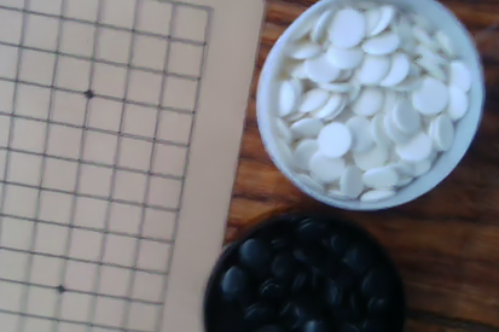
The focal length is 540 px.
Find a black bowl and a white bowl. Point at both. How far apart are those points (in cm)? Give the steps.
Black bowl: pixel (311, 289), depth ≈ 34.6 cm
White bowl: pixel (424, 185), depth ≈ 33.2 cm
Offset in the image plane ≈ 9.4 cm
Depth offset = 34.6 − 33.2 = 1.4 cm
Distance = √(offset in the image plane² + depth offset²) = √(9.4² + 1.4²) = 9.5 cm
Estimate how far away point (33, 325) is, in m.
0.381
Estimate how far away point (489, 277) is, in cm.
38.7
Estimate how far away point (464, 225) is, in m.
0.381
